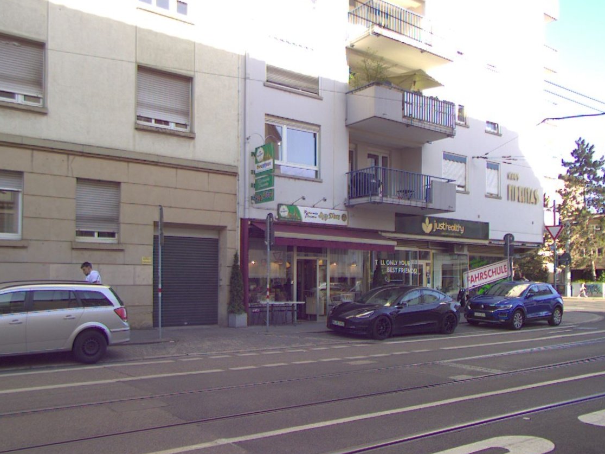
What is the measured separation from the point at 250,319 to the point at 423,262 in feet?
31.6

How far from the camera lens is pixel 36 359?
378 inches

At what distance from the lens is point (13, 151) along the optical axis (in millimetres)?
12810

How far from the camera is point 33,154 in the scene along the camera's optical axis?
13034 mm

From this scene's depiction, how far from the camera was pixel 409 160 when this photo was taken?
22.5m

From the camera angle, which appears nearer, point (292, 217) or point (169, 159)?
point (169, 159)

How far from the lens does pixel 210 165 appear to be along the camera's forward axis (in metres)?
16.1

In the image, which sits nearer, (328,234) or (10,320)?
(10,320)

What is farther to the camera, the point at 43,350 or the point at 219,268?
the point at 219,268

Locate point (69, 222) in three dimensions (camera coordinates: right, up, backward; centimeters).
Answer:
(-605, 12, -1346)

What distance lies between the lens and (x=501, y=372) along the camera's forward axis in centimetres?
845

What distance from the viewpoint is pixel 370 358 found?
9.73 m

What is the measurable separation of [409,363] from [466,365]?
950mm

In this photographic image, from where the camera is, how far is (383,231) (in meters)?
20.7

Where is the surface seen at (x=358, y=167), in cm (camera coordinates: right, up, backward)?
(217, 222, -2155)

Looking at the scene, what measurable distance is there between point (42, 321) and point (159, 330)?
14.5 ft

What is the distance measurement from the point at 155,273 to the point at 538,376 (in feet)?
28.7

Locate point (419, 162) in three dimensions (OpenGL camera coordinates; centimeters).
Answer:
(467, 247, -2221)

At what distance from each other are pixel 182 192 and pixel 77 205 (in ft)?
9.87

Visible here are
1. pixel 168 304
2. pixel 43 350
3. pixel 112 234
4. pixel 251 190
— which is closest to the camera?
pixel 43 350

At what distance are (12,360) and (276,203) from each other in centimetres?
981

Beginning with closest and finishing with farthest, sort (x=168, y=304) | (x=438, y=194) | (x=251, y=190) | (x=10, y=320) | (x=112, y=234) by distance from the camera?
(x=10, y=320), (x=112, y=234), (x=168, y=304), (x=251, y=190), (x=438, y=194)

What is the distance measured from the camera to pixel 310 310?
1975cm
